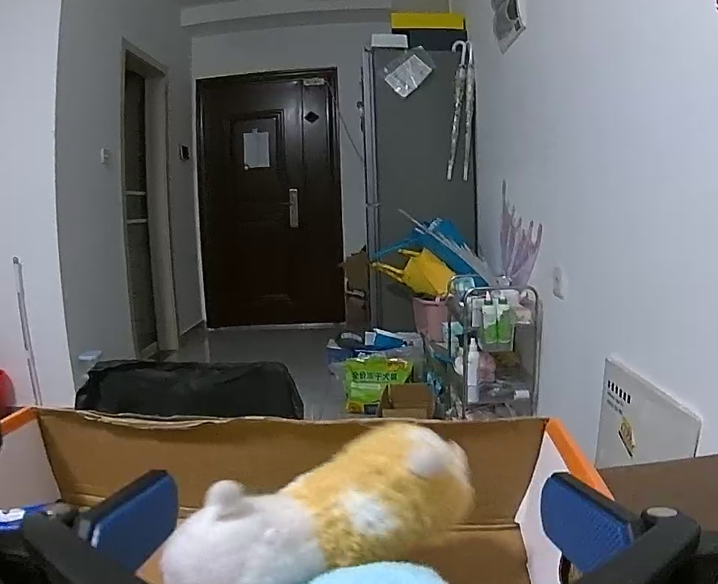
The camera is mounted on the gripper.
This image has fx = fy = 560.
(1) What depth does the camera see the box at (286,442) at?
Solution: 30 centimeters
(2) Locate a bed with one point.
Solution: not in the image
